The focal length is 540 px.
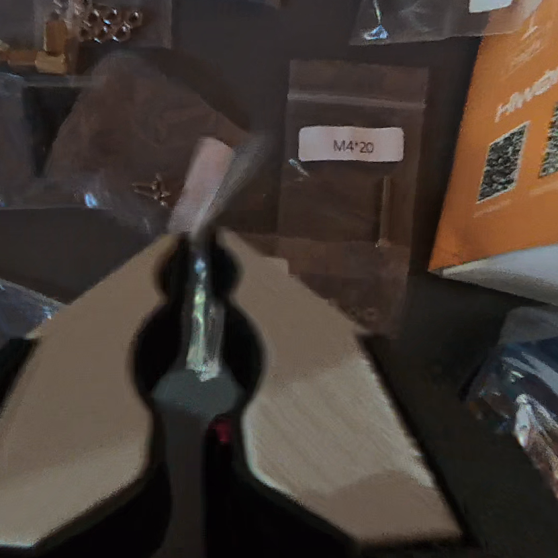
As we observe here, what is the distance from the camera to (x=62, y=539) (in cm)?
6.0

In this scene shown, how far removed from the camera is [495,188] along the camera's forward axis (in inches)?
5.46

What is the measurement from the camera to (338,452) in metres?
0.076

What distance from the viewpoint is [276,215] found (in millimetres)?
160

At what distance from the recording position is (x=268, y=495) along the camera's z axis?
69 millimetres

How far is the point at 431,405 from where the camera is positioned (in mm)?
85

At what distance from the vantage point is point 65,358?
0.281 ft

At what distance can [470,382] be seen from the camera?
0.153 m

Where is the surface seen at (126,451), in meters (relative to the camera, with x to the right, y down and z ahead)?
(-0.021, 0.024, 0.071)

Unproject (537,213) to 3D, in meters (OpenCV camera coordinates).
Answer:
(0.051, -0.013, 0.119)

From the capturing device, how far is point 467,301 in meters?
0.168

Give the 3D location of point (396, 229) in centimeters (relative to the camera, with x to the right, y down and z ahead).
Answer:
(3.3, -1.4, 16.5)
